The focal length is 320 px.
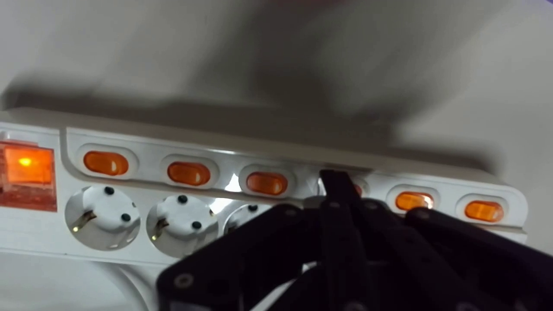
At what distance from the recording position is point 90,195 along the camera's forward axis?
0.178 m

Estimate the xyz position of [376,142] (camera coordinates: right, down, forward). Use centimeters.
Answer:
(6.3, -0.9, 20.4)

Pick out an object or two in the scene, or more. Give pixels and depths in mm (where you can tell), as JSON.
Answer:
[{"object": "small switch", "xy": [358, 190]}, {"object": "large lit orange-red switch", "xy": [27, 164], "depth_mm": 161}]

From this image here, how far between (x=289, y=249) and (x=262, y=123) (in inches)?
3.76

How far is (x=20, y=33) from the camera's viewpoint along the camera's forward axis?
175 millimetres

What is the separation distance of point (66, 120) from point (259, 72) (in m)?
0.108

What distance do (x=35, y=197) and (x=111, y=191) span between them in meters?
0.035

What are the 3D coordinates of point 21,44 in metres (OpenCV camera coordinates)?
(-0.143, -0.063, 0.177)

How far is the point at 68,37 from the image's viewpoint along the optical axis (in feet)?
0.580

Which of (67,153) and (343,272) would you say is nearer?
(343,272)

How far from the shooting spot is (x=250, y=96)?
192mm

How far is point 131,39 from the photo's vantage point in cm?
17.9

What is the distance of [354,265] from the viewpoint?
85mm

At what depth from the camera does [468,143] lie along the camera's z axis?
0.681 ft

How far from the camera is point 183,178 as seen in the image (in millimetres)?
168

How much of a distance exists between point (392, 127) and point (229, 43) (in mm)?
113
